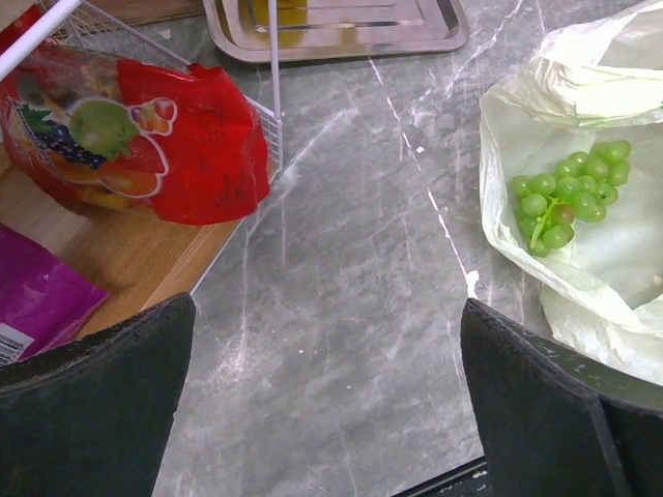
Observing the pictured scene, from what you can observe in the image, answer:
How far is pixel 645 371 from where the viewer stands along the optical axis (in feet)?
0.813

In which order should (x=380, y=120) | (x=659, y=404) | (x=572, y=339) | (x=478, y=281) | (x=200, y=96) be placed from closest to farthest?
(x=659, y=404)
(x=200, y=96)
(x=572, y=339)
(x=478, y=281)
(x=380, y=120)

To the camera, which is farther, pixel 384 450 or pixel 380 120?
pixel 380 120

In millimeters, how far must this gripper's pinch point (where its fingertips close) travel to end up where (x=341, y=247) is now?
221

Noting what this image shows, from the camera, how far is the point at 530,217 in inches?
14.37

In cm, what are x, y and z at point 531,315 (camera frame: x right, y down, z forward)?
(16.8, 5.6, 36.7)

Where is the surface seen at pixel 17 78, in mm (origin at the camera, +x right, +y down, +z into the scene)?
(-162, -88, 234)

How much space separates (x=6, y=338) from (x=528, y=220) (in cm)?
37.0

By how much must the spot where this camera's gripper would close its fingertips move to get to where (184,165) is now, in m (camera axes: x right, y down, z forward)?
(-0.091, -0.071, 0.135)

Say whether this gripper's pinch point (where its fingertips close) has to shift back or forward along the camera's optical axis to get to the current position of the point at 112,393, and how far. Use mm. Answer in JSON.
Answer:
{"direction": "back", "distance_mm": 53}

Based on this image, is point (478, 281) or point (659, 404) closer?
point (659, 404)

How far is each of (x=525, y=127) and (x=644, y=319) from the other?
16.8cm

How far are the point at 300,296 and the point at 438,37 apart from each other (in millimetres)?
301

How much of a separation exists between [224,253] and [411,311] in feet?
0.513

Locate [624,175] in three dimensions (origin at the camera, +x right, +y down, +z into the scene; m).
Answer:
(0.260, -0.065, 0.385)

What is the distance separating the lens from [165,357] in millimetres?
124

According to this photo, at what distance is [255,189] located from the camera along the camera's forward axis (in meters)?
0.336

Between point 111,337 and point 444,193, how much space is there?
0.337m

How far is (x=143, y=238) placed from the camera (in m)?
0.341

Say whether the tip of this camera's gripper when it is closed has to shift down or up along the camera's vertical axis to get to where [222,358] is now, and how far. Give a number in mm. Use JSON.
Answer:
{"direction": "down", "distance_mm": 63}

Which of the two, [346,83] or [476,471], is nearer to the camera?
[476,471]

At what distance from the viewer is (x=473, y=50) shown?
1.486 ft

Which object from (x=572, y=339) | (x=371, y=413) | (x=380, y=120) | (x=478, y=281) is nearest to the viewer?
(x=572, y=339)

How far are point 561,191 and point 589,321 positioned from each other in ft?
0.425

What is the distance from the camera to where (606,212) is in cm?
39.5

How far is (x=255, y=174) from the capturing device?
0.326m

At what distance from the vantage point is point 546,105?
211mm
